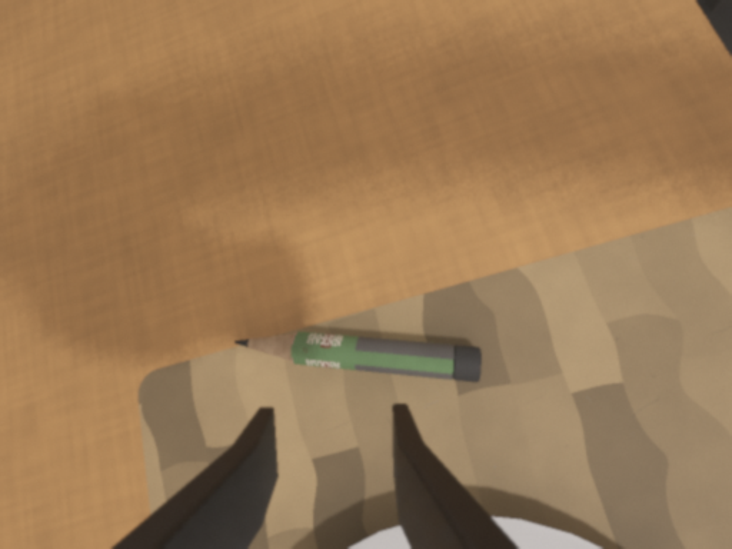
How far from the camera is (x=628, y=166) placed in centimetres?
23.8

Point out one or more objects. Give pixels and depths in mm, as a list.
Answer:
- marker (373, 355): 222 mm

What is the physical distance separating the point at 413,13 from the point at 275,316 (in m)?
0.22

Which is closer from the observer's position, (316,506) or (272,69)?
(316,506)

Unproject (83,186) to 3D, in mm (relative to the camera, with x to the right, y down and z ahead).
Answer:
(-203, -63, 302)

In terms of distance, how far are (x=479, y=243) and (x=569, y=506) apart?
142 mm

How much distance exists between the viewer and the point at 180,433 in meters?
0.25

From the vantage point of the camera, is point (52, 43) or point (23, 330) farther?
point (52, 43)

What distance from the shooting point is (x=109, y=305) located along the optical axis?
0.28 metres

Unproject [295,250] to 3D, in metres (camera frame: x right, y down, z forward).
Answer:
(-0.044, -0.015, 0.263)

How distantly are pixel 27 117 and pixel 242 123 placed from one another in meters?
0.18

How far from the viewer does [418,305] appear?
0.793ft

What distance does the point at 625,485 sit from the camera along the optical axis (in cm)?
20.6

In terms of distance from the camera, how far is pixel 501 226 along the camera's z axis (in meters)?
0.24

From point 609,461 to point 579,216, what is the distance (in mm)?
129

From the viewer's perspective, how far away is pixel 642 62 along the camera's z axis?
0.819 ft

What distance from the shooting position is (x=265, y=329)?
0.838 ft

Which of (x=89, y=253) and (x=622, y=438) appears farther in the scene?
(x=89, y=253)
